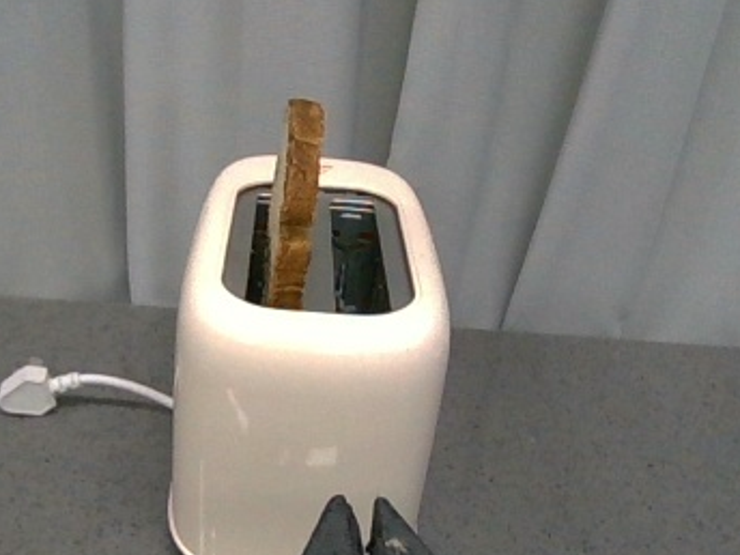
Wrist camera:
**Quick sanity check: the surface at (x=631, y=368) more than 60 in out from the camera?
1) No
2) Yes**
1

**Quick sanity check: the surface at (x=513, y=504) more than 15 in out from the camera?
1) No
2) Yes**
2

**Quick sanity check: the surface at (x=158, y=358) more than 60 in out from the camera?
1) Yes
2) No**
2

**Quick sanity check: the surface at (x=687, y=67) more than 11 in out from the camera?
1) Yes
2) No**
1

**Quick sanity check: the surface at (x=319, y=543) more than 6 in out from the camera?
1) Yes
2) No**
2

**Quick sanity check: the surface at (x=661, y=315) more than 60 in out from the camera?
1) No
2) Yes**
1

